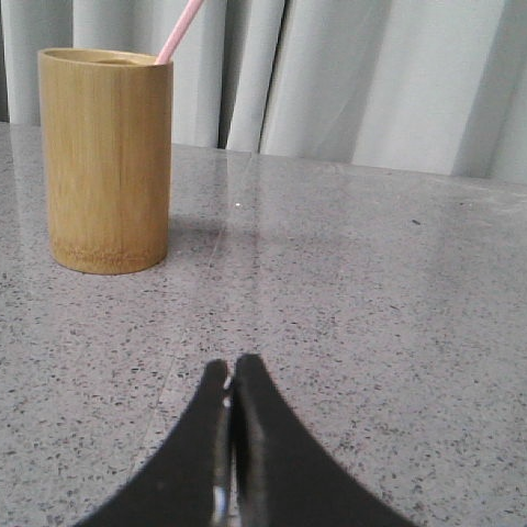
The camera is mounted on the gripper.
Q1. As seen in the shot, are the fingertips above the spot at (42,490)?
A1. Yes.

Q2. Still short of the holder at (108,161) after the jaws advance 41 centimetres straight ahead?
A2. No

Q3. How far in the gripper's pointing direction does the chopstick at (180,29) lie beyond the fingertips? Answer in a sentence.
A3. The forward offset of the chopstick at (180,29) from the gripper's fingertips along the gripper's pointing direction is 23.8 centimetres.

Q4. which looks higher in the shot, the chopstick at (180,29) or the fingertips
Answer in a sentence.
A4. The chopstick at (180,29) is higher in the shot.

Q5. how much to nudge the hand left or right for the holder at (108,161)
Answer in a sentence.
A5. The left/right displacement of the holder at (108,161) relative to the tool tip is 7.4 centimetres left.

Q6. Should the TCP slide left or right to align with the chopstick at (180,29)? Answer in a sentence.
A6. Relative to the end effector, the chopstick at (180,29) falls on the left.

